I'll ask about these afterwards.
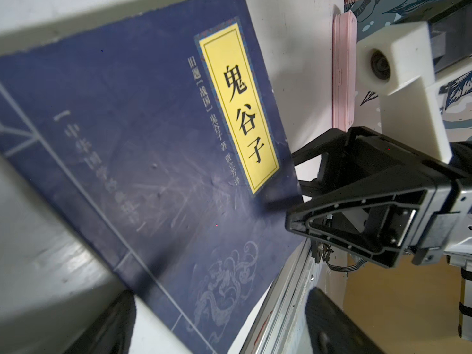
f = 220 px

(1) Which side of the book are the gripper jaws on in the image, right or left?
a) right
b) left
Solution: a
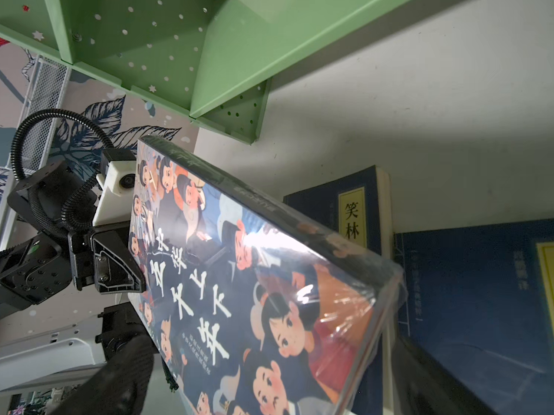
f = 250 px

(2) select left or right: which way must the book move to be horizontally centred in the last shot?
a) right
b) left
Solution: b
